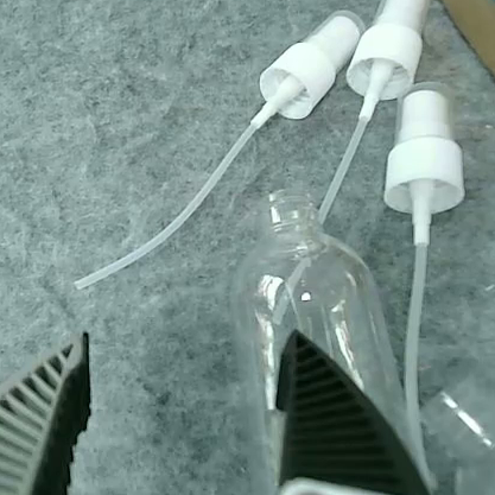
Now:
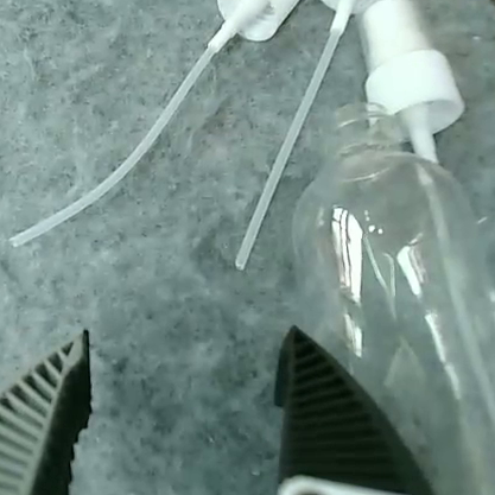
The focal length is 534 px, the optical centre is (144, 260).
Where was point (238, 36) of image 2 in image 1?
[277, 114]
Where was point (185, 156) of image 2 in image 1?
[227, 216]
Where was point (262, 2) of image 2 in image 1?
[299, 87]
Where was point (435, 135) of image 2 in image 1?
[446, 211]
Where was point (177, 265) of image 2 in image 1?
[216, 312]
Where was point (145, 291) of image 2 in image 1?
[187, 334]
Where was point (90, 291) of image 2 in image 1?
[139, 331]
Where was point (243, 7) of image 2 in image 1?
[282, 91]
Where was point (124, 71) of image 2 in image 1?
[174, 139]
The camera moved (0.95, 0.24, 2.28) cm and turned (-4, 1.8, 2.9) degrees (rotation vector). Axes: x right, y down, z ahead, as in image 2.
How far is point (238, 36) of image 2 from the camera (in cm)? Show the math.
Match in image 1: (277, 114)
Lens distortion: small
With the camera's turn undone = (277, 114) rotated by (4, -1.8, -2.9) degrees = (253, 68)
Shift in y = 68 - 36 = 32 px
Pixels from centre = 68 - 260 = -192 px
Depth = (focal length * move down - pixels from centre * move ahead) / shift = (534 * 0.24 - (-192) * 2.28) / 32 = (128.16 - (-437.76)) / 32 = 565.92 / 32 = 17.7 cm
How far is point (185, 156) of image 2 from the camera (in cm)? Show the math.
Match in image 1: (227, 216)
Lens distortion: small
With the camera's turn undone = (227, 216) rotated by (4, -1.8, -2.9) degrees = (207, 175)
Shift in x = 207 - 185 = 22 px
Pixels from centre = 207 - 144 = 63 px
Depth = (focal length * move right - pixels from centre * move ahead) / shift = (534 * 0.95 - 63 * 2.28) / 22 = (507.3 - 143.64) / 22 = 363.66 / 22 = 16.5 cm
